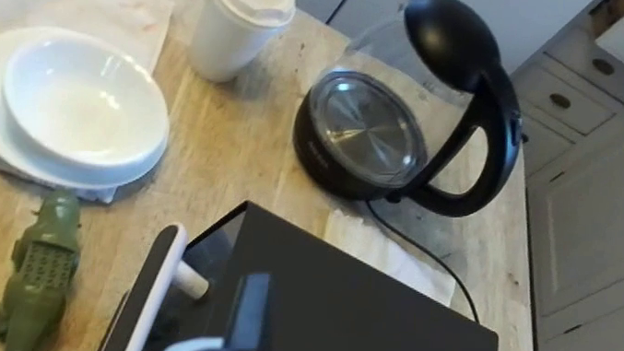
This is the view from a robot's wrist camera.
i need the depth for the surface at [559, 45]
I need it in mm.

2022 millimetres.

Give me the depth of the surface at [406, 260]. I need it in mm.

747 millimetres.

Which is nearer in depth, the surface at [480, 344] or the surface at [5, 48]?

The surface at [480, 344].

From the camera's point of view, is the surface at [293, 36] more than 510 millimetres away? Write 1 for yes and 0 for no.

1

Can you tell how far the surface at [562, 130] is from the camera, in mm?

2264 millimetres.

